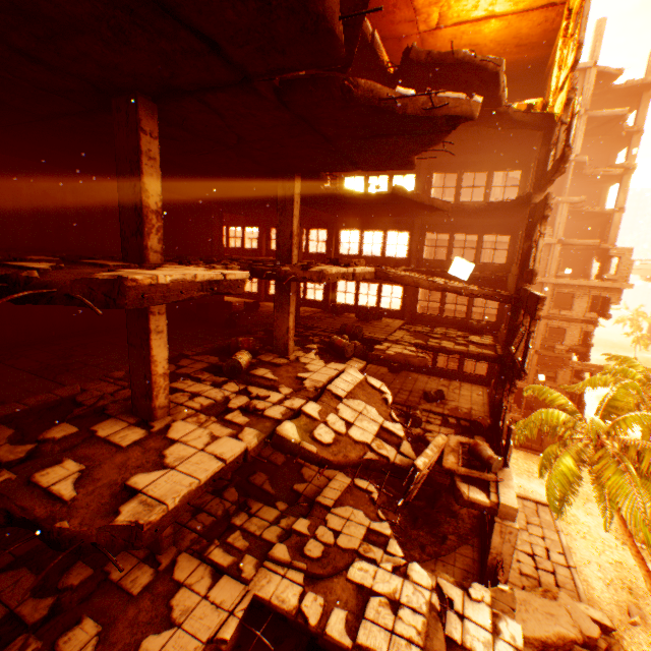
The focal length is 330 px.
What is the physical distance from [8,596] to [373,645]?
663cm

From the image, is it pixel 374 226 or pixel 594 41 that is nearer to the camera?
pixel 374 226

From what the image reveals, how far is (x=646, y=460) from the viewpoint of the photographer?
13.7m

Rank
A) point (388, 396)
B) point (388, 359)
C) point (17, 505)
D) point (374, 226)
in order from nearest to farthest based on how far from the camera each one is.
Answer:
point (17, 505) → point (388, 396) → point (388, 359) → point (374, 226)

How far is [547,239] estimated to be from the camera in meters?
26.3

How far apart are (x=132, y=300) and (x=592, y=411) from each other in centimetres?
5832

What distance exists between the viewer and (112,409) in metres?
6.61

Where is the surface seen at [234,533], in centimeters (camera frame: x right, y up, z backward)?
(-213, -487, -762)

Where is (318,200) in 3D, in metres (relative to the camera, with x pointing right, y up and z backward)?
(-0.28, 5.32, -13.89)

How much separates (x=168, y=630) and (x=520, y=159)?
2021 cm

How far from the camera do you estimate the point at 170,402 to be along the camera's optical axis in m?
6.57

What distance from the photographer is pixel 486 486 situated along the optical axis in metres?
9.86

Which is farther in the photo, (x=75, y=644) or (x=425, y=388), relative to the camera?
(x=425, y=388)

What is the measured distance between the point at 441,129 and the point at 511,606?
9.66 m

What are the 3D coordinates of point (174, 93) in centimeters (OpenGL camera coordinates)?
(-239, 368, -515)

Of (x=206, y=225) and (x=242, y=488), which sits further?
(x=206, y=225)

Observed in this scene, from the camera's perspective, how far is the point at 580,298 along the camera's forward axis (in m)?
26.3

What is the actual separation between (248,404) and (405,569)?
4943 millimetres

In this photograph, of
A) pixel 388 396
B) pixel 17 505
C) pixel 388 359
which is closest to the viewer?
pixel 17 505

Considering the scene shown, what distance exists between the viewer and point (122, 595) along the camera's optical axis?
6141mm

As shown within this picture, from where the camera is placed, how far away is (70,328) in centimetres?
1176

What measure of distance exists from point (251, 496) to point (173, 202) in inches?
507

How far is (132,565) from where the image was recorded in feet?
21.9
